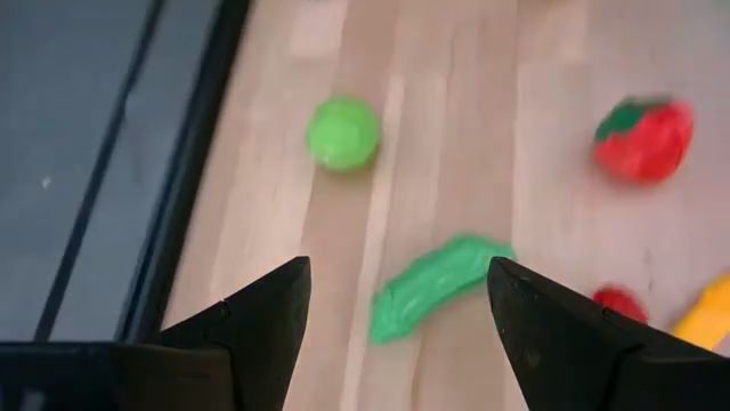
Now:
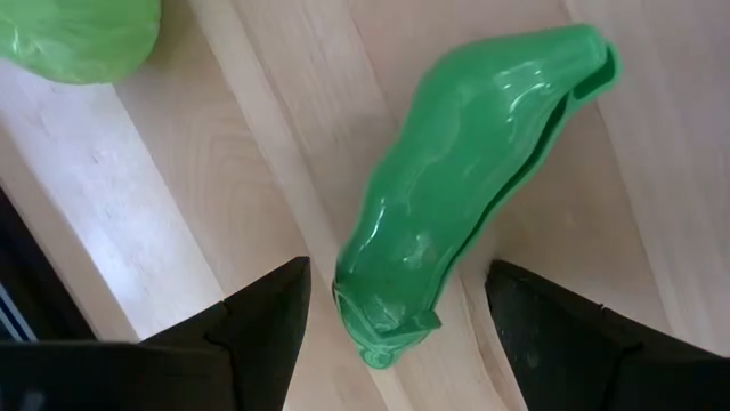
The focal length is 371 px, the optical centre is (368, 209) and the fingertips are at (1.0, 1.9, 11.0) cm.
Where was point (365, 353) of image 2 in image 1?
[375, 330]
